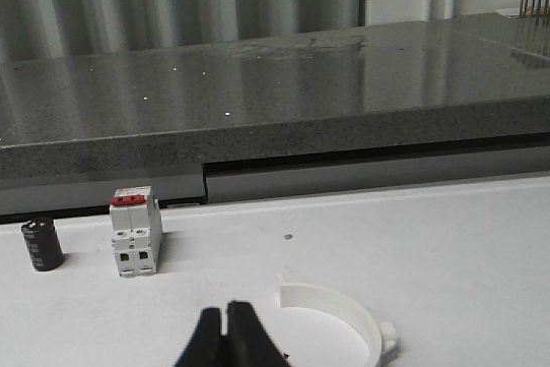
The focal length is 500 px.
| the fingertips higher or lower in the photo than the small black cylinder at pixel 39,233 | lower |
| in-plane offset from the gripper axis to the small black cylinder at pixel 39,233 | left 17.9 cm, then down 11.9 cm |
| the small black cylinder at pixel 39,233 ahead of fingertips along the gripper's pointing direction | 33.8 cm |
